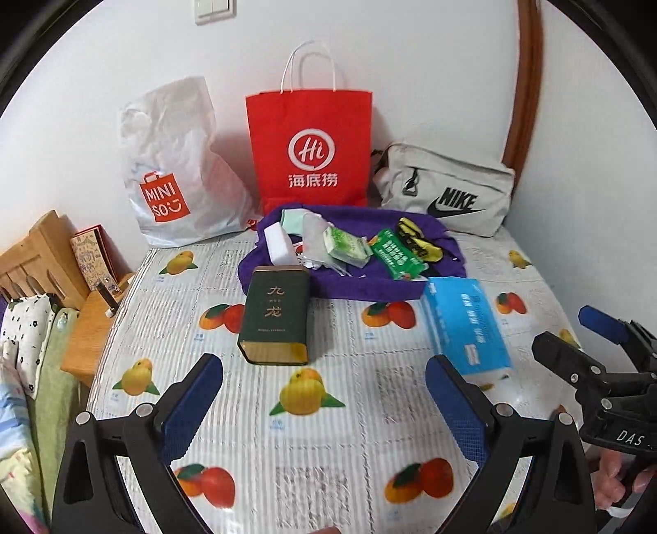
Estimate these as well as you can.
As seen in the photo, which lies farther from the camera: the point at 187,235 or the point at 414,367?
=> point at 187,235
How much distance separates the camera from the point at 385,443 (cm)? Just the number.
=> 23.8
Can you see whether the point at 196,392 or the point at 177,188 is farther from the camera?
=> point at 177,188
In this picture, how far from the camera is the point at 300,488 (cm)? Just the number.
=> 20.3
